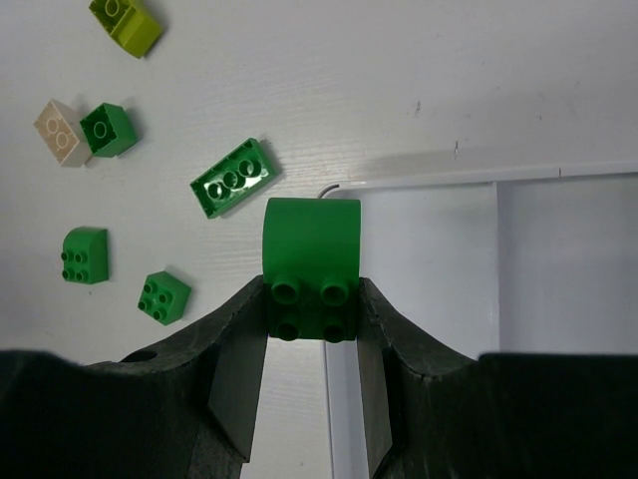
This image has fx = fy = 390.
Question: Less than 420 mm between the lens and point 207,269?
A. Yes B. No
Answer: A. Yes

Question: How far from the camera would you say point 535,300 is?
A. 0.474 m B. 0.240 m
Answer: B. 0.240 m

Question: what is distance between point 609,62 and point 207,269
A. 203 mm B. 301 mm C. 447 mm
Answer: B. 301 mm

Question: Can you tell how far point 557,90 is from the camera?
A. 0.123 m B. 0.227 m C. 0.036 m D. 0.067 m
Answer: B. 0.227 m

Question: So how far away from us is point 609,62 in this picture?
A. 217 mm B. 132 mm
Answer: A. 217 mm

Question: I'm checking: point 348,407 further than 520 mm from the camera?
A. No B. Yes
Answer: A. No

